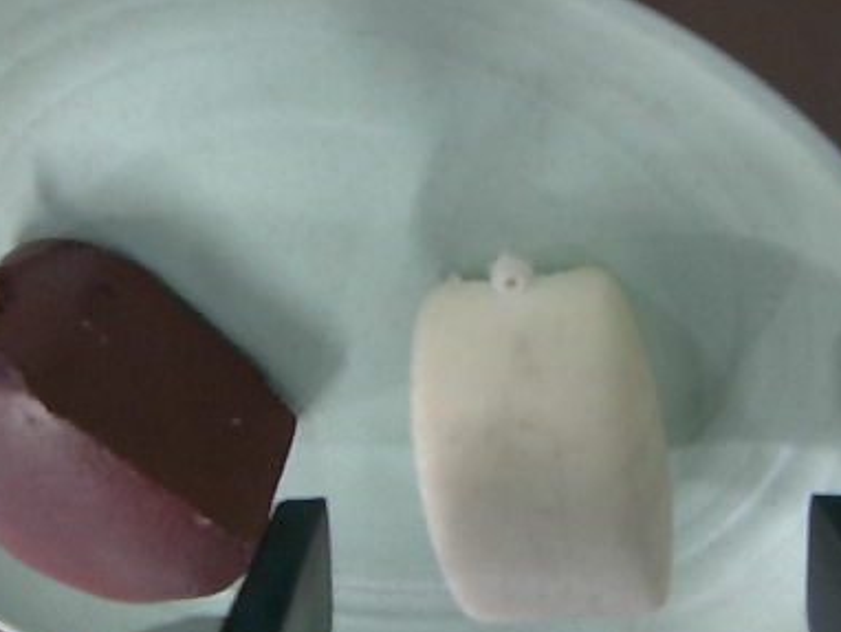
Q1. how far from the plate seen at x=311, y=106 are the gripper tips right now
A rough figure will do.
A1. 8 centimetres

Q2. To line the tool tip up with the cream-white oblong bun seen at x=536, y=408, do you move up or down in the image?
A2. up

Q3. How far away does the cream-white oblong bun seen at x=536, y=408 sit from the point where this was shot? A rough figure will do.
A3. 15 centimetres

